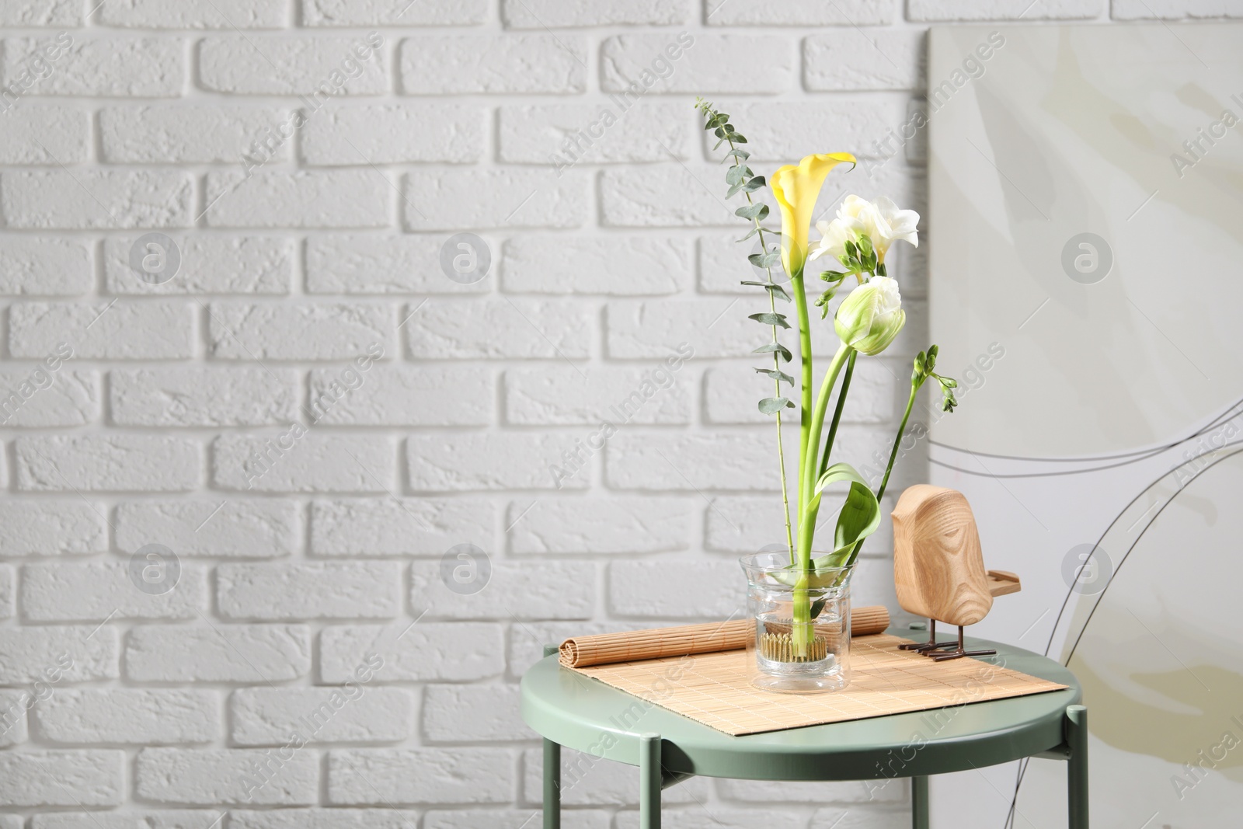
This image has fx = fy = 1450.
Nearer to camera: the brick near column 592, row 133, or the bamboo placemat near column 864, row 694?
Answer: the bamboo placemat
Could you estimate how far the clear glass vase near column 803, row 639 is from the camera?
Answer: ~115.6 cm
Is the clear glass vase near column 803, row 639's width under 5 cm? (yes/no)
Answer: no
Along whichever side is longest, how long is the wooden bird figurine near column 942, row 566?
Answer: ~14.8 cm
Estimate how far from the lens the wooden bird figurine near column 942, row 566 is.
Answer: ~121.0 cm
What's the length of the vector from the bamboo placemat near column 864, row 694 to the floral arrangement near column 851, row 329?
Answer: ~28.4 cm
